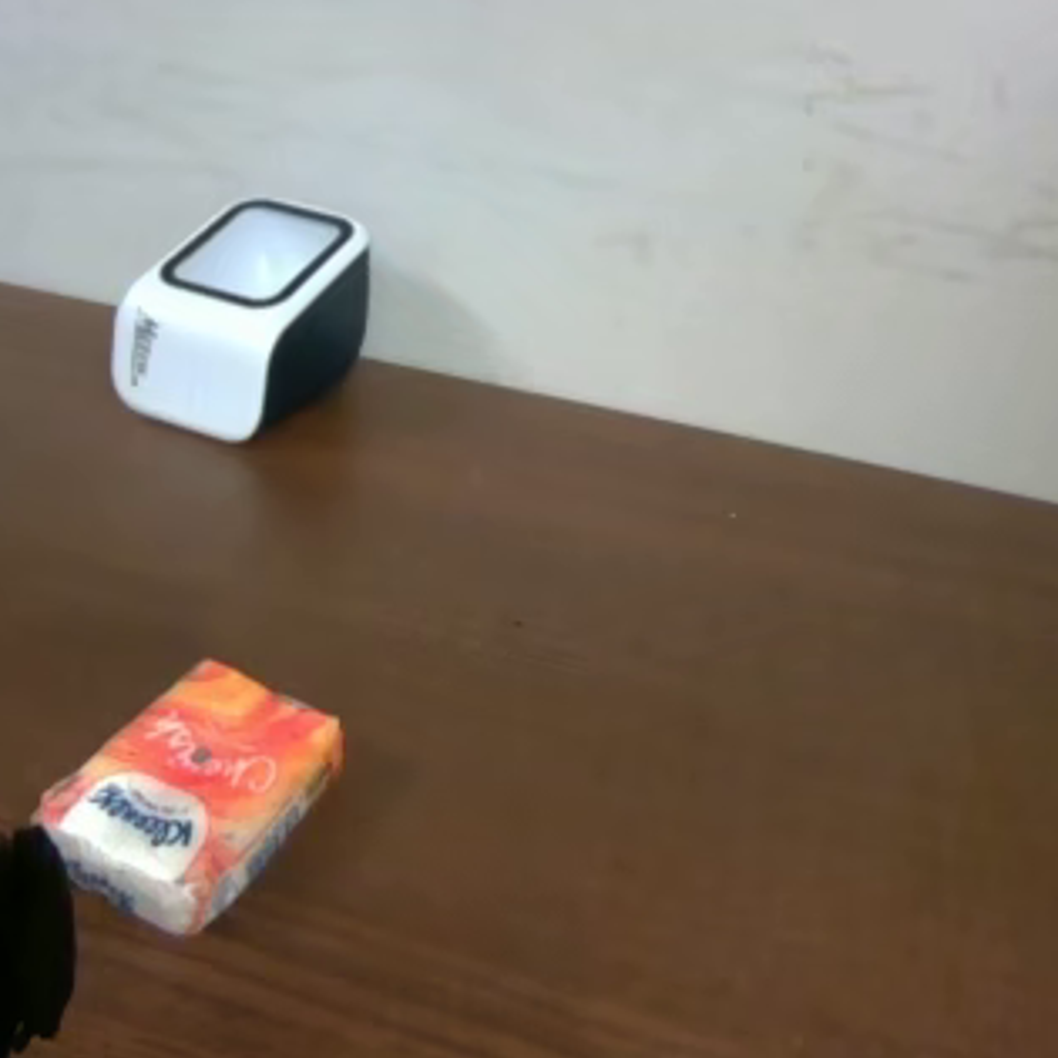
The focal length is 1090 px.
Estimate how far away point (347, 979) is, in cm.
28.5
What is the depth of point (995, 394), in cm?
59.8
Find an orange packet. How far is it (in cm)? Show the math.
Position in the image: (172, 814)
Opposite edges: (96, 888), (286, 698)
Size in the image = √((286 - 96)² + (888 - 698)²) = 269 px
Actual size ≈ 7.5 cm
Depth = focal length × actual size / size in the image = 1090 × 7.5 / 269 = 30.4 cm
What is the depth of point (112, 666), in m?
0.383
